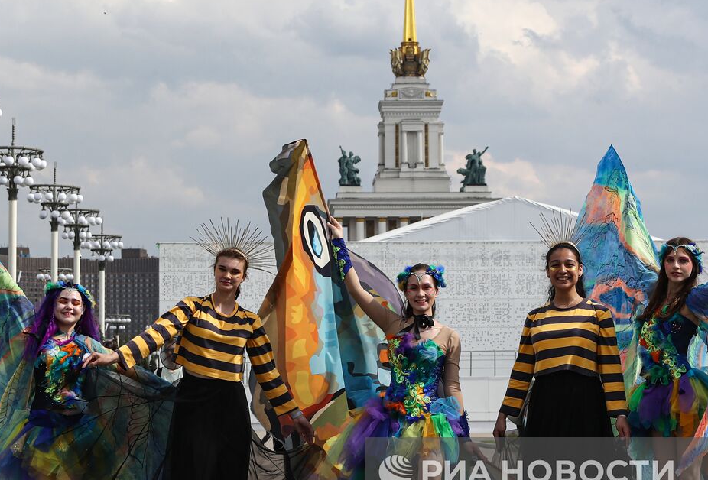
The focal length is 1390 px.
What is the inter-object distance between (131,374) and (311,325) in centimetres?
119

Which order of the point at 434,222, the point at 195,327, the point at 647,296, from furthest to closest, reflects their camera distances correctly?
1. the point at 434,222
2. the point at 647,296
3. the point at 195,327

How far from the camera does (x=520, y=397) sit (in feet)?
23.9

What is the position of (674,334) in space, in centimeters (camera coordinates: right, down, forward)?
(177, 52, 766)

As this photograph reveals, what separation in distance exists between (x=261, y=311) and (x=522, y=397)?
1651 mm

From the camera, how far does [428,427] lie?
7.03 metres

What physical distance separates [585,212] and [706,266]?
137 ft

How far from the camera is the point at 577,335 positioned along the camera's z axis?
7.19 meters

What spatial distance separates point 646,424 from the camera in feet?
24.7

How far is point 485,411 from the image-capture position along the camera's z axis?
4143 cm

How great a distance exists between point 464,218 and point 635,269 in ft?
157

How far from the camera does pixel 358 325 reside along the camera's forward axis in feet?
26.9

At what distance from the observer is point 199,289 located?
167 feet

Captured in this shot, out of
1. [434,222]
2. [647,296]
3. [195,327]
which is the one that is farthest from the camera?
[434,222]

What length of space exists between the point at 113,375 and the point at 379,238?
150ft

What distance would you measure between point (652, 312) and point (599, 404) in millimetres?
824

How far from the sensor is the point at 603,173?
9332mm

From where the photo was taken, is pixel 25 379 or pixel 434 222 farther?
pixel 434 222

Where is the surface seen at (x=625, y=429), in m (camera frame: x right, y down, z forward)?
(1.38, 0.97, 7.08)

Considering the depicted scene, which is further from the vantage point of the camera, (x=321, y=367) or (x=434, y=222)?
(x=434, y=222)

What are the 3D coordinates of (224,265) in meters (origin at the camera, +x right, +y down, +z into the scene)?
(-0.68, 0.14, 7.34)

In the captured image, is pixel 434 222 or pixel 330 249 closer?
pixel 330 249

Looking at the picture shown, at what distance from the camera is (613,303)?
8.84 metres
